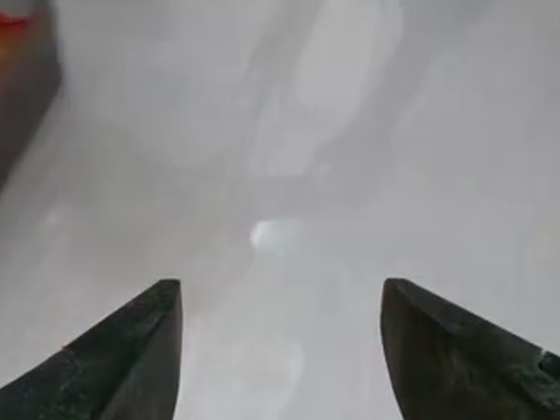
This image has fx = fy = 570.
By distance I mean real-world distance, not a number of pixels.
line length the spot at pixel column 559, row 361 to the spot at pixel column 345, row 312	17.2 centimeters.
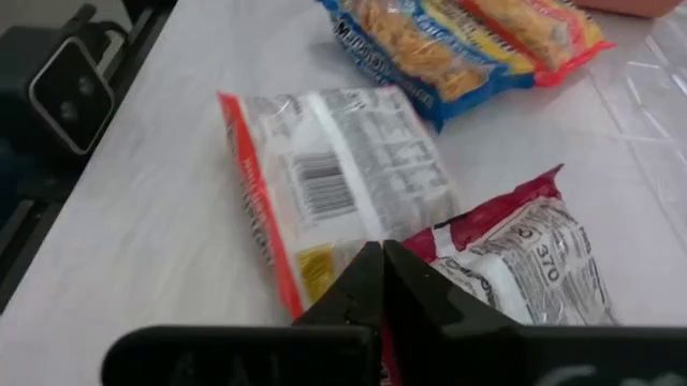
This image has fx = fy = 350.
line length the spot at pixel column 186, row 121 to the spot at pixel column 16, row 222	8.9 centimeters.
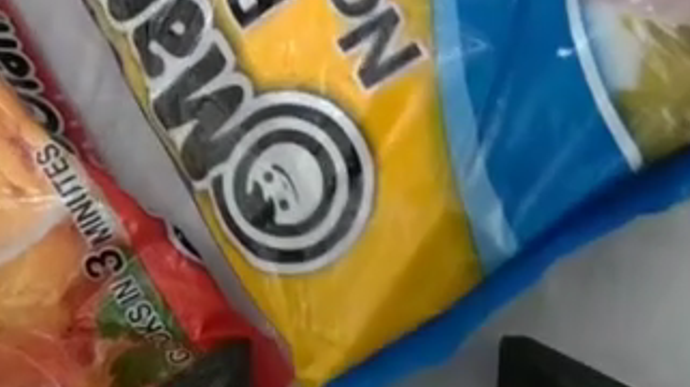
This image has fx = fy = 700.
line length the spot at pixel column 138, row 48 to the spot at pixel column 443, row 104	4.0 centimeters.
